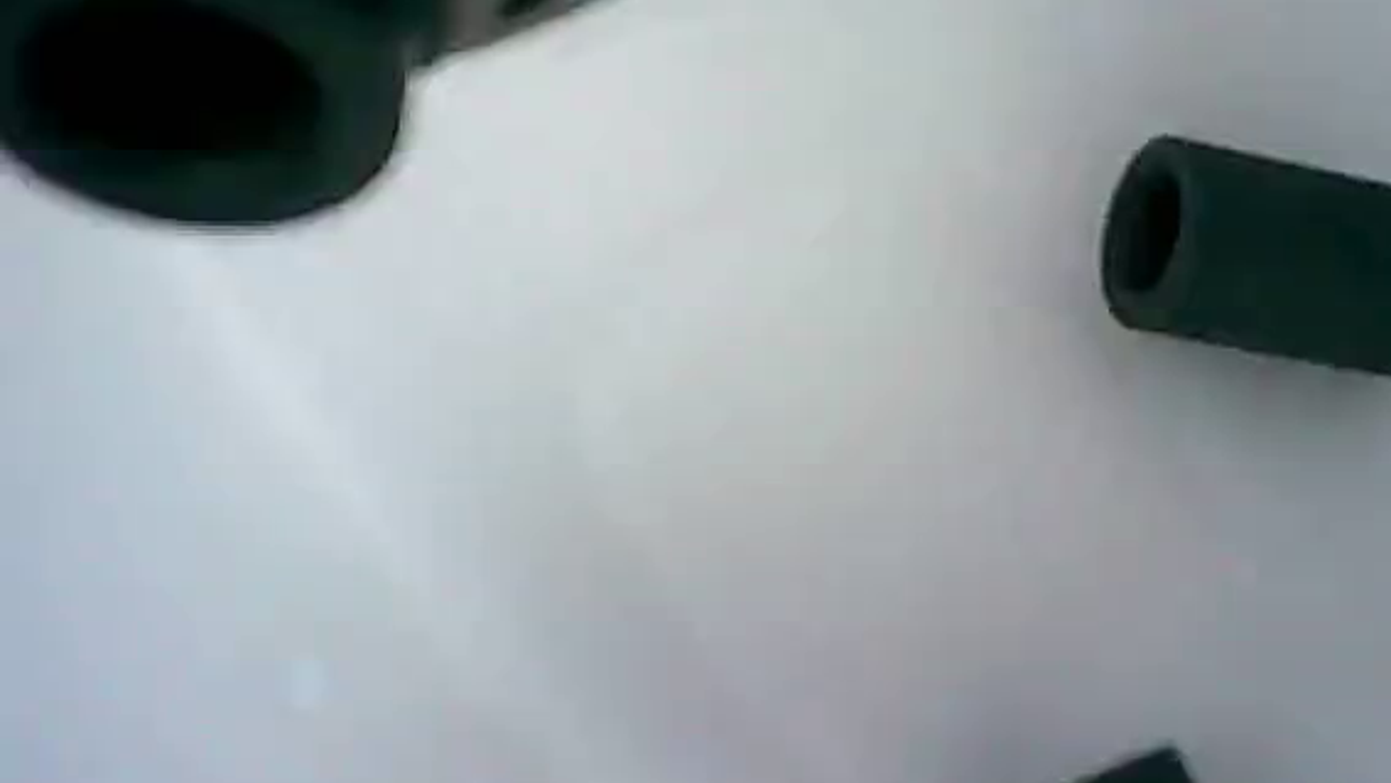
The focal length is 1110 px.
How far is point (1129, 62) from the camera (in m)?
0.128
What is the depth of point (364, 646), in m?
0.093
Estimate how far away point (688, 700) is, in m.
0.100
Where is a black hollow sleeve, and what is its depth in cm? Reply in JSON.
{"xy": [1230, 249], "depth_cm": 10.5}
